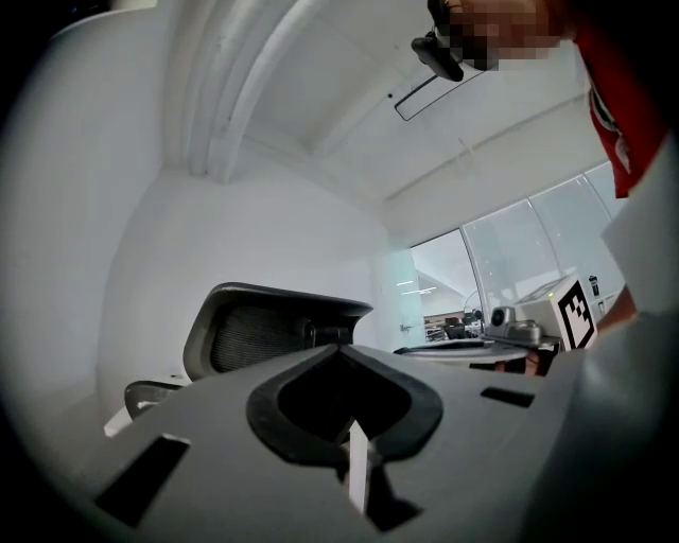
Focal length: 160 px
Input: Which one's nearer, the spot at [222, 209] or the spot at [421, 213]? Tell me briefly.
Output: The spot at [222, 209].
Input: closer one? the spot at [256, 134] / the spot at [424, 219]
Tell me briefly.
Output: The spot at [256, 134], it seems.
Input: Depth estimate for the spot at [414, 268], please. Roughly is fine. Tell me briefly.
Output: 2.7 m.
Input: What distance is there between the spot at [442, 155] and the spot at [256, 134]? Roughly is fine. Tell me briefly.
Output: I'd say 2.8 m.
Input: What's the distance to the spot at [442, 155] from the camera position? Roughly is fine. Tell me briefly.
Output: It's about 2.1 m away.
Input: Quick one: depth of the spot at [218, 231]? Roughly is fine. Tell me briefly.
Output: I'd estimate 1.0 m.
